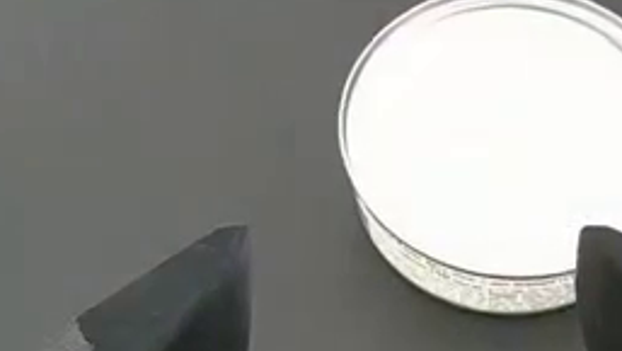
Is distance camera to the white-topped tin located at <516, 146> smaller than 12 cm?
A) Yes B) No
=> B
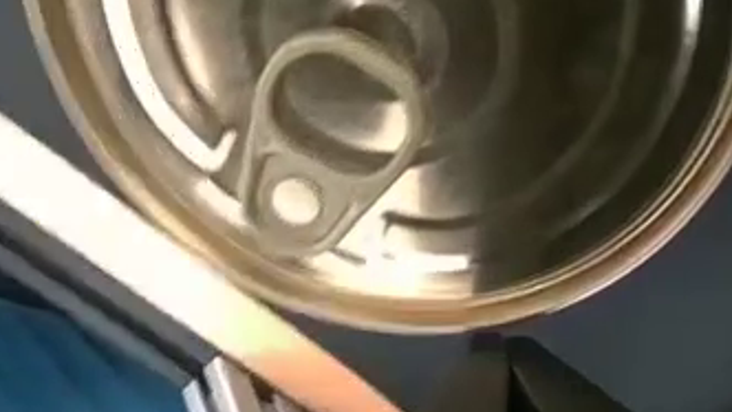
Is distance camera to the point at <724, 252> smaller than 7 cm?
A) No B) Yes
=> A
